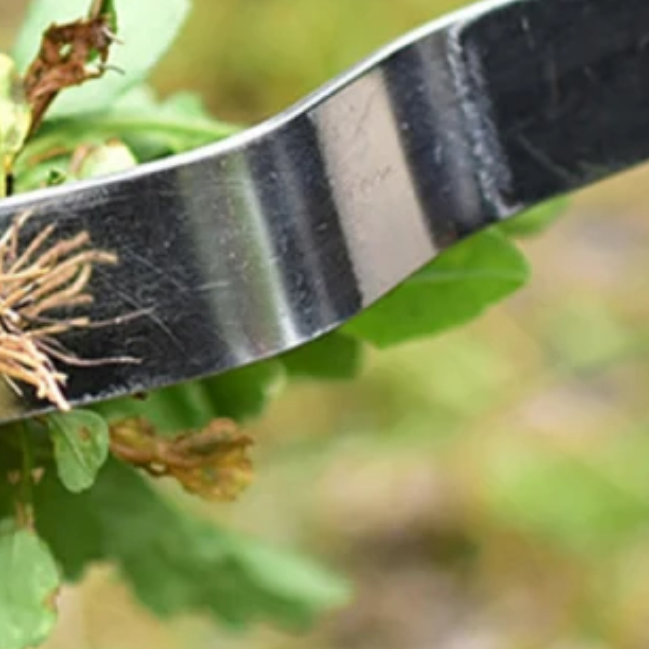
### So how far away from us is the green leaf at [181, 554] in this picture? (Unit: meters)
It's 0.354 meters away.

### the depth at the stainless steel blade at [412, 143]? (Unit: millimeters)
333 millimeters, roughly.

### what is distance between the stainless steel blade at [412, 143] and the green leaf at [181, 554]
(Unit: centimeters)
Estimated: 6.2 centimeters.

